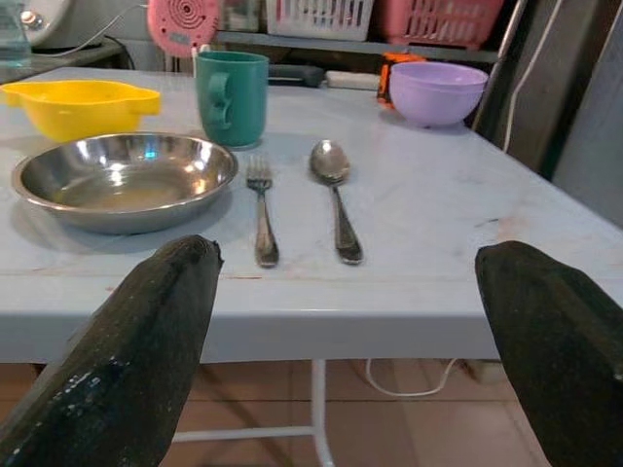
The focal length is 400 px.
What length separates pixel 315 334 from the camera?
23.2 centimetres

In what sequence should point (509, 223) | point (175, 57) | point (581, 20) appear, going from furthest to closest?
1. point (175, 57)
2. point (581, 20)
3. point (509, 223)

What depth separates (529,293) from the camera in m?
0.078

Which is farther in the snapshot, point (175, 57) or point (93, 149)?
point (175, 57)

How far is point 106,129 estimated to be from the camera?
0.368 meters

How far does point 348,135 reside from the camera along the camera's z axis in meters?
0.531

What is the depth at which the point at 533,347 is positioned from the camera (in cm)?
7.5

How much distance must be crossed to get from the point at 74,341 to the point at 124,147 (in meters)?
0.342

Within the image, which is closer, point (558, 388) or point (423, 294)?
point (558, 388)

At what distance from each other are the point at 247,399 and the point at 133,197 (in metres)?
0.770

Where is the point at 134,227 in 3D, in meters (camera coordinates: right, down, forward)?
(-0.120, 0.000, 0.268)

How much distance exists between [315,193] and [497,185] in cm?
20.3

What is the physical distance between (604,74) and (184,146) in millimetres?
739

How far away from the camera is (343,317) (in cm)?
23.0

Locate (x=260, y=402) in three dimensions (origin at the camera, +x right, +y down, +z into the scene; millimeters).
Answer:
(-124, 424, 950)

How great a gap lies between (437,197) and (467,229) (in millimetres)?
58

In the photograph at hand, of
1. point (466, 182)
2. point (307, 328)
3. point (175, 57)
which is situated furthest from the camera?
point (175, 57)

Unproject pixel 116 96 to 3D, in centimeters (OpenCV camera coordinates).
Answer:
(-21.4, -14.2, 43.3)

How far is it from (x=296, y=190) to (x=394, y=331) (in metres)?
0.172

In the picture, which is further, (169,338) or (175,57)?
(175,57)

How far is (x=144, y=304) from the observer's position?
6.5 cm

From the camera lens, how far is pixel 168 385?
7.0 cm

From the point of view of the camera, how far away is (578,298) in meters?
0.069
